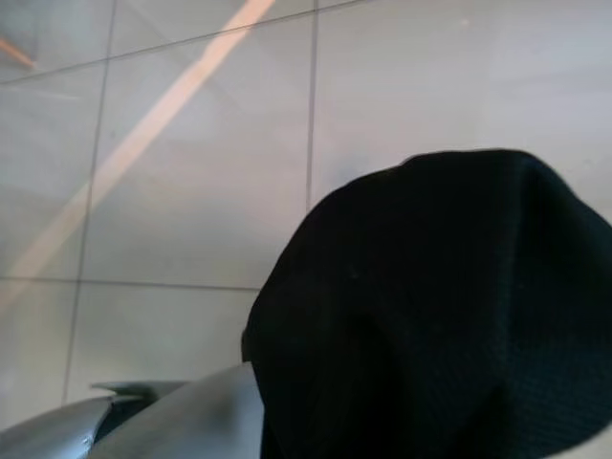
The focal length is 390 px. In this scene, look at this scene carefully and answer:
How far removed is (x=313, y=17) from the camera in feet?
2.821

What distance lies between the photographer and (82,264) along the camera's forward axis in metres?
1.008
